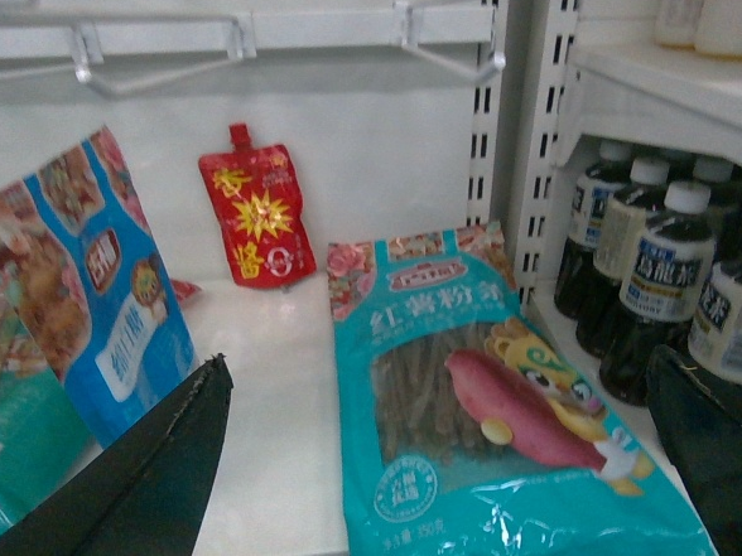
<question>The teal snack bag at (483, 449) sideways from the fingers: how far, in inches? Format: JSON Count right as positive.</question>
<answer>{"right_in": 2.0}</answer>
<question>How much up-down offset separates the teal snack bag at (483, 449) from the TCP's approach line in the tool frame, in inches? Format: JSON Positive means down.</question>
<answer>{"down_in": 7.6}</answer>
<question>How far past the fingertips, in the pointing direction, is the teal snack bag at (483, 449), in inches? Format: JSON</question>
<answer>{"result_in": 5.7}</answer>
